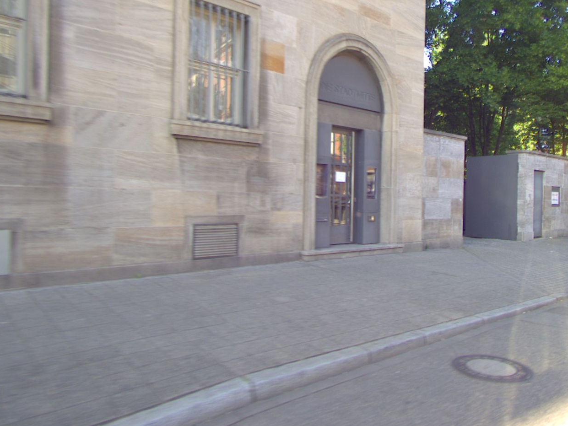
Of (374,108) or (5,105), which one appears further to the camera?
(374,108)

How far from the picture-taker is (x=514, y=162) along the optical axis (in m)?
15.8

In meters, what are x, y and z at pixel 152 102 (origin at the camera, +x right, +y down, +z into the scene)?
(-2.01, -1.64, 7.07)

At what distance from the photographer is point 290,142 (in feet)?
28.4

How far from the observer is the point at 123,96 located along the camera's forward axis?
6804mm

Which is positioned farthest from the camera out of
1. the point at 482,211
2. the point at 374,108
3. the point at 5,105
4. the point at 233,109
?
the point at 482,211

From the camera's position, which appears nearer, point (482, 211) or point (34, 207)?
point (34, 207)

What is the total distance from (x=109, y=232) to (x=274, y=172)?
309 cm

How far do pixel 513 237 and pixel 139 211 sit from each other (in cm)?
1341

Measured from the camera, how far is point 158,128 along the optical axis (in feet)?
23.4

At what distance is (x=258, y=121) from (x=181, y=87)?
1.51 m

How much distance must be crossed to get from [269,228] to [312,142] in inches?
74.1

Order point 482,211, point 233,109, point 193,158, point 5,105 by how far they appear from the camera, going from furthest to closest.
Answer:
point 482,211
point 233,109
point 193,158
point 5,105

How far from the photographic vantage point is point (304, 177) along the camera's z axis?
29.2ft

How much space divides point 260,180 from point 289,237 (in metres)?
1.24

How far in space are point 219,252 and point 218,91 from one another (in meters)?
2.73

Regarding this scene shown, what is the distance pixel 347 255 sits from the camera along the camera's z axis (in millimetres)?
9434

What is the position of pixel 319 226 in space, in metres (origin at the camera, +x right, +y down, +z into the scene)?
(0.75, 0.27, 9.44)

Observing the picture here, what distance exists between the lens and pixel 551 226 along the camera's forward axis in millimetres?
16802

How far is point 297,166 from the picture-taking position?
28.9ft

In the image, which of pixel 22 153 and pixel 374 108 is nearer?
pixel 22 153

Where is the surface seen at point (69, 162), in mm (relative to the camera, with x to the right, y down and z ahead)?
(-2926, -668, 6419)

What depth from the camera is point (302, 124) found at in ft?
29.0
